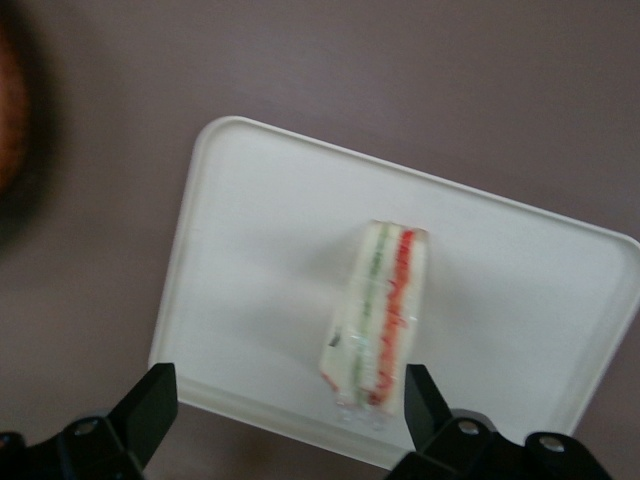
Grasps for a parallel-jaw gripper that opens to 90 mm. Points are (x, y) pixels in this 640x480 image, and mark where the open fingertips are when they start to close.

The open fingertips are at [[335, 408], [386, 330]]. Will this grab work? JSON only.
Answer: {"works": false, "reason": "slips"}

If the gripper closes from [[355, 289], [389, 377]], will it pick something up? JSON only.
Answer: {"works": false, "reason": "finger_hits_object"}

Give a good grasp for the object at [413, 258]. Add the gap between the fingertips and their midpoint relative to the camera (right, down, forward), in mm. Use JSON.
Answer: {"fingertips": [[310, 325], [432, 352]], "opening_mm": 90, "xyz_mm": [35, 68, 280]}

